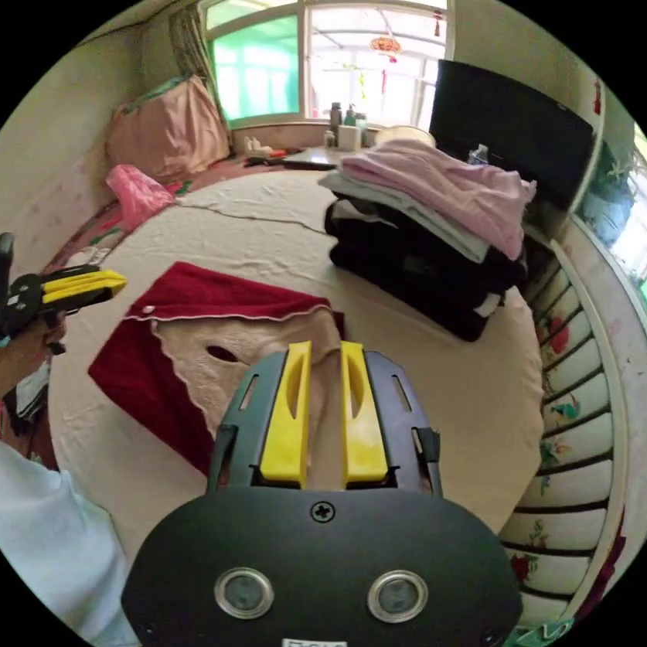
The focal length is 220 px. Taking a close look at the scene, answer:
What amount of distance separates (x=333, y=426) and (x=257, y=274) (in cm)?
34.4

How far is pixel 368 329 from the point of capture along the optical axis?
37.8cm

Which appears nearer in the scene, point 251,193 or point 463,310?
point 463,310

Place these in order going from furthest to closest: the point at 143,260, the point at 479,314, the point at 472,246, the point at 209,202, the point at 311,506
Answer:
the point at 209,202 → the point at 143,260 → the point at 479,314 → the point at 472,246 → the point at 311,506

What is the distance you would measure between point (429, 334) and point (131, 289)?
72.3 centimetres

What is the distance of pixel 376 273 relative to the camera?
42.2cm

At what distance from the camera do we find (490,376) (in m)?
0.326

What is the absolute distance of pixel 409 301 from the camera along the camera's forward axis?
40.9 centimetres

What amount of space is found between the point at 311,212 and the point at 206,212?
385mm

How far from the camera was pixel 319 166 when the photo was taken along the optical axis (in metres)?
0.912

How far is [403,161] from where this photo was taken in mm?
301

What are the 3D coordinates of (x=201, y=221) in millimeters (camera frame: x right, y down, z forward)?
(-403, -350, 622)

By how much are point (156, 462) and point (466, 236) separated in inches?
22.95

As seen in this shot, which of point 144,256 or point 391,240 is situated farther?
point 144,256

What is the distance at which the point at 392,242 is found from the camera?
0.368m

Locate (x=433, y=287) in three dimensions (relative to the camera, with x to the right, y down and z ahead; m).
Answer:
(0.200, -0.070, 0.368)

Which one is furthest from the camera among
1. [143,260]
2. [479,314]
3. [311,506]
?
[143,260]

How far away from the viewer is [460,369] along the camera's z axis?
33.5 centimetres

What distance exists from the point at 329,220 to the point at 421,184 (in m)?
0.169

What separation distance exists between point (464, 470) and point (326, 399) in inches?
9.51

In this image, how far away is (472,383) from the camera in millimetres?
320

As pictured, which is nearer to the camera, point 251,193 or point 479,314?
point 479,314

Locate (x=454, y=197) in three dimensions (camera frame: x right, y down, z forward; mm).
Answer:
(198, -198, 270)
